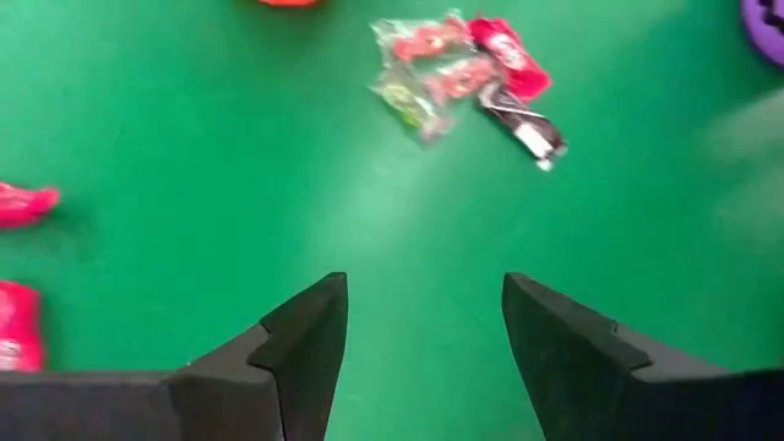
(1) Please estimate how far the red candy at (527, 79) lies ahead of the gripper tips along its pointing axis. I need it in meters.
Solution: Approximately 0.261 m
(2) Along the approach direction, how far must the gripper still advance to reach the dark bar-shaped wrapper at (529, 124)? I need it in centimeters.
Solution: Approximately 24.5 cm
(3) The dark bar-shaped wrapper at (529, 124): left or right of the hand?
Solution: Right
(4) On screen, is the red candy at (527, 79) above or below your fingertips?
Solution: Above
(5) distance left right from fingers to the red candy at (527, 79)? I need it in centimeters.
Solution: Right 10.1 cm
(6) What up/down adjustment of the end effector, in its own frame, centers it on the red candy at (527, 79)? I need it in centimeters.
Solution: Up 5.7 cm
